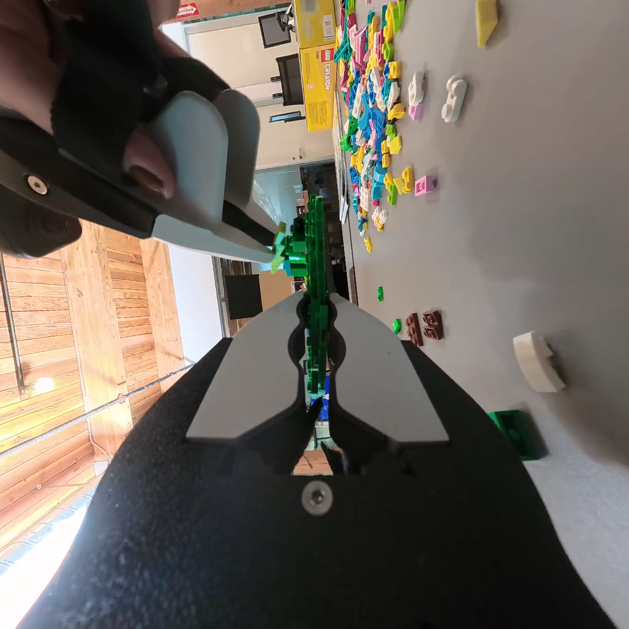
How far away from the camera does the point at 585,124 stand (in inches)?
2.38

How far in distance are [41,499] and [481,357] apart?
3662 mm

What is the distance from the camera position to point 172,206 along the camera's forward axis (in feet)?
0.373

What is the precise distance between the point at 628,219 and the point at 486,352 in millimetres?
65

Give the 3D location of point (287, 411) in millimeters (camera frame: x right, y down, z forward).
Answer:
(-7, 26, 70)

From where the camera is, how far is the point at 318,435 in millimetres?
4673

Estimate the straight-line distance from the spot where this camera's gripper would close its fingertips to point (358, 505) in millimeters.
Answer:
106

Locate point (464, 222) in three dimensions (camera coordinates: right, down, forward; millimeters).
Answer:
(65, -40, 114)

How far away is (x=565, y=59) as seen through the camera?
0.063 metres

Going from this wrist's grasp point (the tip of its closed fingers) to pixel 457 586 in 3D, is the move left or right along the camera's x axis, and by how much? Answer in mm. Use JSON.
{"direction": "right", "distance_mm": 21}

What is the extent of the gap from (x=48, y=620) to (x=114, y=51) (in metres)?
0.141

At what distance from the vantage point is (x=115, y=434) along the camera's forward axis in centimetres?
281.8

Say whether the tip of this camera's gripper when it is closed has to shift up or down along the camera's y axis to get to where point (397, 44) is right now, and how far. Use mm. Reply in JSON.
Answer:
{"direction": "up", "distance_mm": 161}

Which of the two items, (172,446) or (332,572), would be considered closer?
(332,572)

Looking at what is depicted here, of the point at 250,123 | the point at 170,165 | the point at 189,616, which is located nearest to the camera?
the point at 189,616

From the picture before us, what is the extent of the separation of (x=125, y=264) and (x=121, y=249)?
0.677 feet

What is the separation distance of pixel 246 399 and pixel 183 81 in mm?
139

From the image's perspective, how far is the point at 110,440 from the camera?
9.251 feet

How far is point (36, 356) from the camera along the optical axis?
239.7cm

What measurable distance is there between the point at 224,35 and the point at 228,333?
4.420 metres

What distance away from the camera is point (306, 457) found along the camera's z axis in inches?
127.34

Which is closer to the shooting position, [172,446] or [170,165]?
[172,446]

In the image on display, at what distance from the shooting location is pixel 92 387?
9.136ft

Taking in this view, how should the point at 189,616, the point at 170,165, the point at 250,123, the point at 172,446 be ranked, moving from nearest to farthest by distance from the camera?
the point at 189,616
the point at 172,446
the point at 170,165
the point at 250,123

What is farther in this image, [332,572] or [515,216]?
[515,216]

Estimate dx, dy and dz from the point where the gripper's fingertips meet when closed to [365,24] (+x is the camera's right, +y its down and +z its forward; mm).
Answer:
(45, -252, 94)

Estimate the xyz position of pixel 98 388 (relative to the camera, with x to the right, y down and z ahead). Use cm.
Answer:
(-228.3, 78.4, 278.8)
